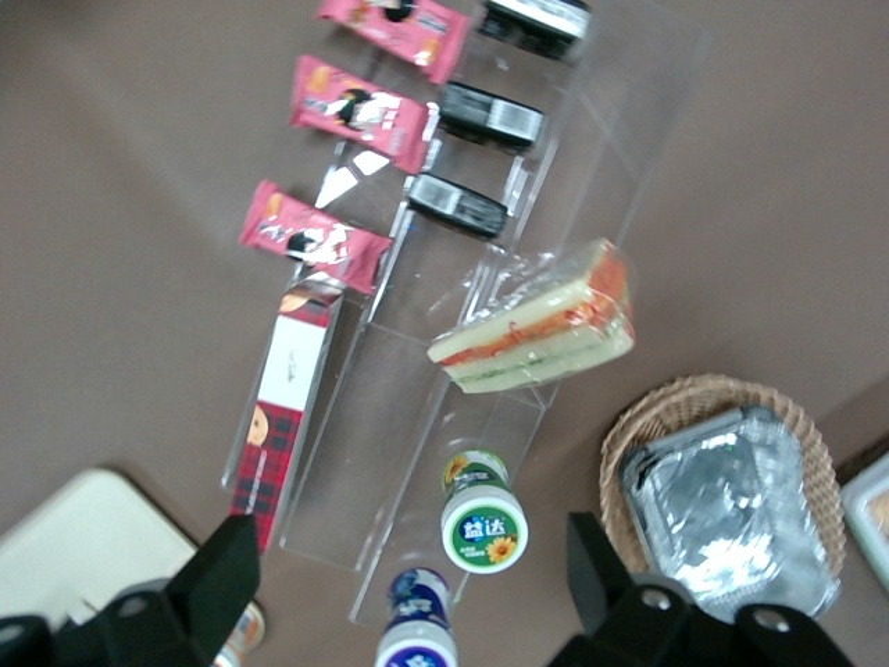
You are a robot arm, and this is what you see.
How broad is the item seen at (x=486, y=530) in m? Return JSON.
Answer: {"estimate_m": 0.051}
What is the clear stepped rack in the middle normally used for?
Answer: It is used for displaying and organising small items such as snacks.
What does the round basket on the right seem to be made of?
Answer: Woven wicker or rattan
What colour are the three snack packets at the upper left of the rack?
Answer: The three snack packets are pink.
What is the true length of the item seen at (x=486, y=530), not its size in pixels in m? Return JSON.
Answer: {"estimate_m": 0.087}
